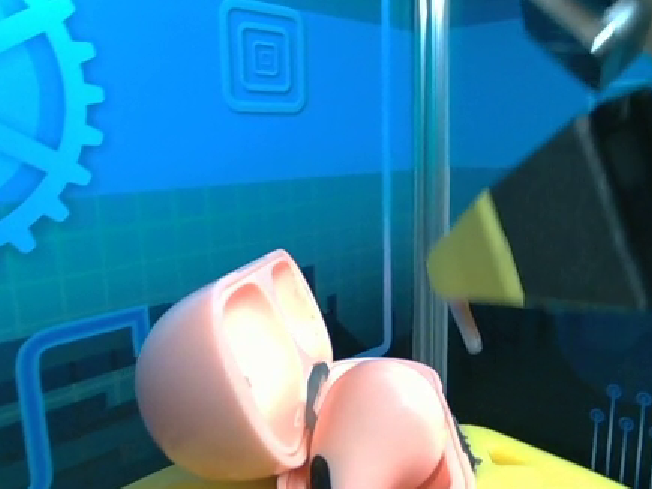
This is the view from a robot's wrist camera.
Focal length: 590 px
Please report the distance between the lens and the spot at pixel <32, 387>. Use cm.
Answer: Around 50.5 centimeters.
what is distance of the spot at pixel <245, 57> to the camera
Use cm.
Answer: 62.4 centimeters.
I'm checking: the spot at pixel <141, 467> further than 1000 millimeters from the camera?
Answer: No.
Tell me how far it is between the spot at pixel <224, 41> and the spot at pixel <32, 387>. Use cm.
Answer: ~37.1 centimeters
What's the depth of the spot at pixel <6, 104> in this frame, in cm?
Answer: Close to 47.3 centimeters.
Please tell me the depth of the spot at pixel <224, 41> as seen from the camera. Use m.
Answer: Roughly 0.605 meters from the viewpoint.
